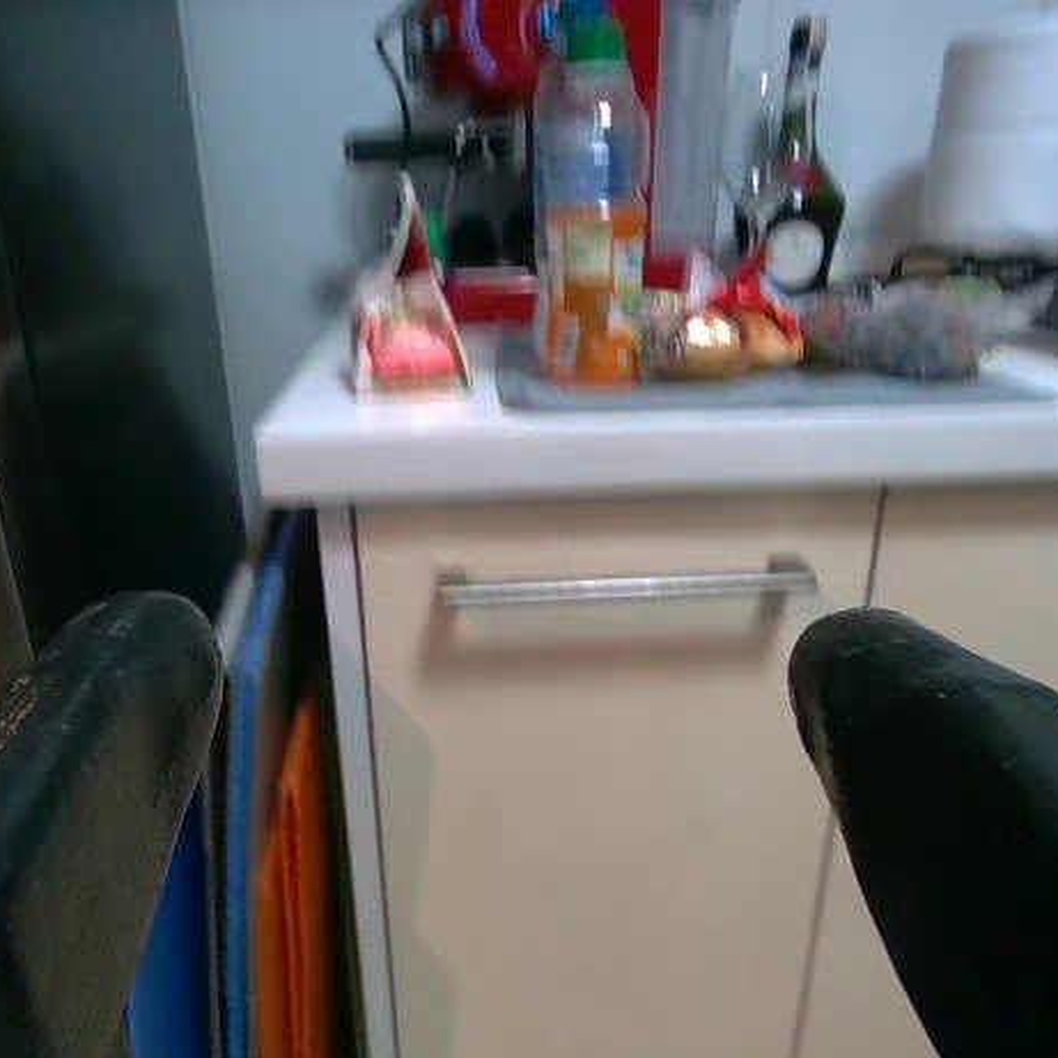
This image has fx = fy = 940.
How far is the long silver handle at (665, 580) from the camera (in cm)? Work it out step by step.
Real span ≈ 21.2 cm
Edge pixels: (439, 590), (815, 574)
Span in the image = √((815 − 439)² + (590 − 574)²) = 376 px
Depth = focal length × real span / span in the image = 940 × 21.2 / 376 = 53.0 cm
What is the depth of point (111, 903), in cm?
7.4
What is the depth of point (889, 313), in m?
0.514
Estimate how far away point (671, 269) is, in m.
0.799
